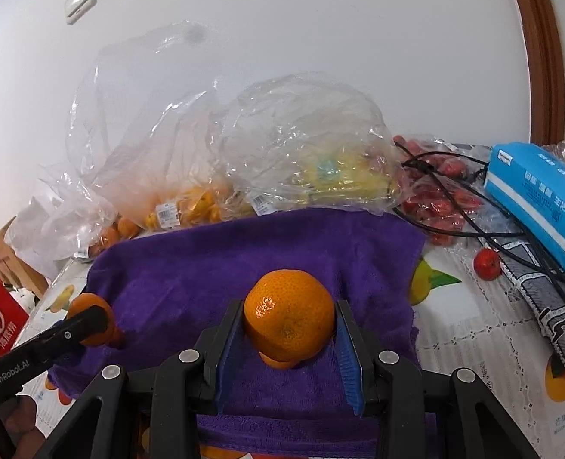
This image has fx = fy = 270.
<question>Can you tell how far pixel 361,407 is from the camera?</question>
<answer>Approximately 6.1 cm.</answer>
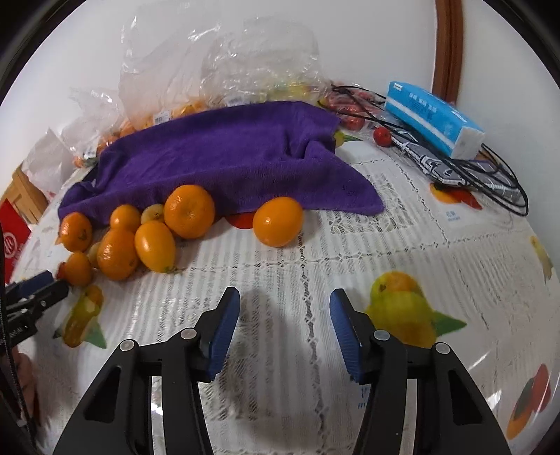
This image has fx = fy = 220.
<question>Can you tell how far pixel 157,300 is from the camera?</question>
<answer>Approximately 12.8 cm.</answer>
